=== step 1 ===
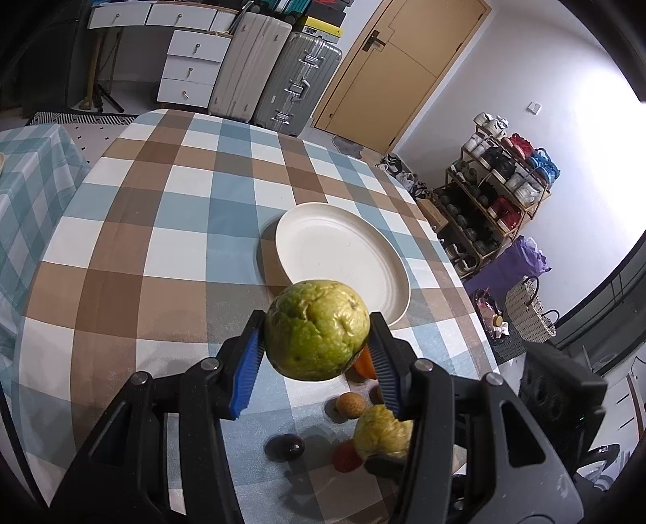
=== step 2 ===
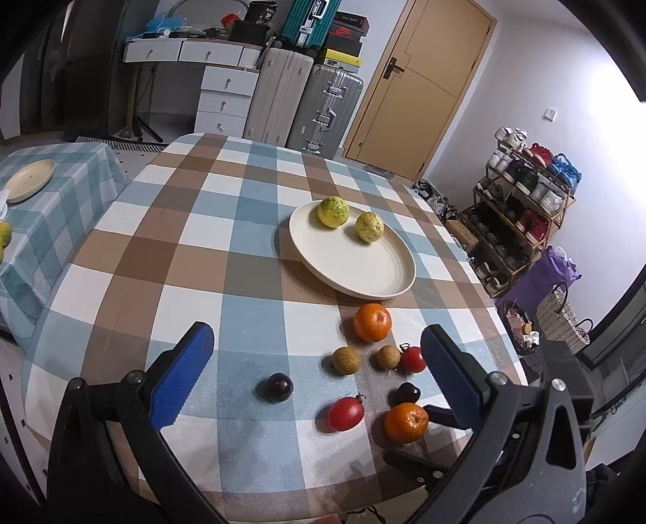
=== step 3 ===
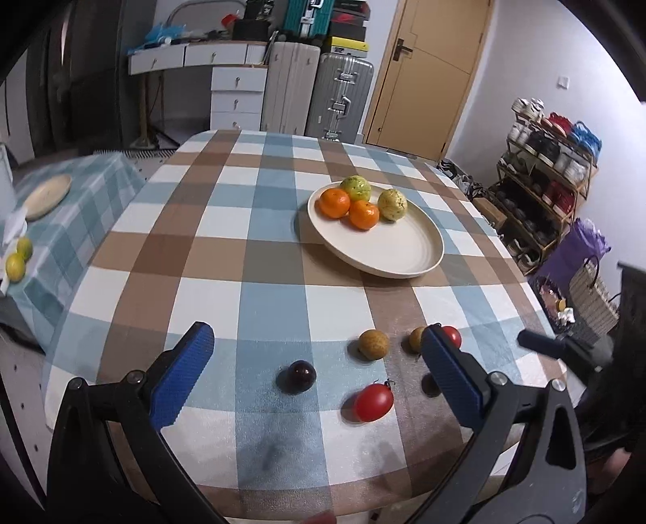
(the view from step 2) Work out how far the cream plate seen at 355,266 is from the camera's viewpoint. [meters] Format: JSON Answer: {"result_m": 0.42}
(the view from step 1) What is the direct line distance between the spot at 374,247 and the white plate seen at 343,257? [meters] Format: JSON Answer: {"result_m": 0.08}
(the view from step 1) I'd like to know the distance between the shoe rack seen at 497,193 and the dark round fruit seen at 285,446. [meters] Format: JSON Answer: {"result_m": 2.07}
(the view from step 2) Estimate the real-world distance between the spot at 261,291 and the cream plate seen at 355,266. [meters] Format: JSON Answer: {"result_m": 0.17}
